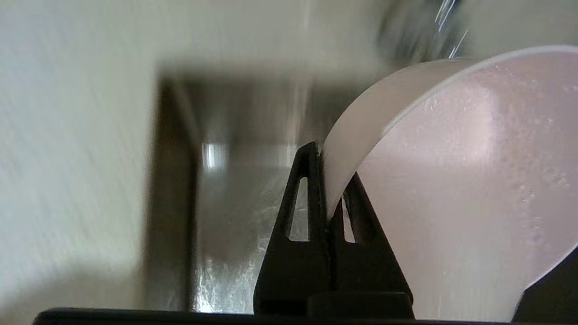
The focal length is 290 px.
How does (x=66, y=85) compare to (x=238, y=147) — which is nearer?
(x=66, y=85)

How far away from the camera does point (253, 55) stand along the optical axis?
1.205 feet

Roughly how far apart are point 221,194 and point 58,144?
0.222 m

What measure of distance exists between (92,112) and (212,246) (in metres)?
0.239

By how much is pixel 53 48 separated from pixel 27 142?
11.1cm

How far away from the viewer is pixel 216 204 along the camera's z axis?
459 millimetres

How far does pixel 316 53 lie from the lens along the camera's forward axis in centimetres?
38.1

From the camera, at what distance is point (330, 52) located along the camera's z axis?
385mm

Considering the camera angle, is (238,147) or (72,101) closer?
(72,101)

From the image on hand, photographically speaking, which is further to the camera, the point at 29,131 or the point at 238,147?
the point at 238,147

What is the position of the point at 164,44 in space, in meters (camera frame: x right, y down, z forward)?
(-0.149, -0.141, 0.346)

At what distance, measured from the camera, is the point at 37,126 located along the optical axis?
29.9 cm

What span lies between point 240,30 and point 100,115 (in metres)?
0.190

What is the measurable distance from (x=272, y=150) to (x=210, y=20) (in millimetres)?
216

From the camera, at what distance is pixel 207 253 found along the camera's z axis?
1.424 ft

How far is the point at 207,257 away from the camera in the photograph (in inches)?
17.02

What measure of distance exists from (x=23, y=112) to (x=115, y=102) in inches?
3.51

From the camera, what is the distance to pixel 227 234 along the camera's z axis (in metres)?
0.450

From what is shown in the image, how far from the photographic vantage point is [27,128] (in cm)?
29.8

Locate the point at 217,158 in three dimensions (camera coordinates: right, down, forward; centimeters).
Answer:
(-11.9, -1.1, 48.4)

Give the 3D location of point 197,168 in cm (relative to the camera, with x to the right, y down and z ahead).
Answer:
(-14.9, 0.6, 47.4)
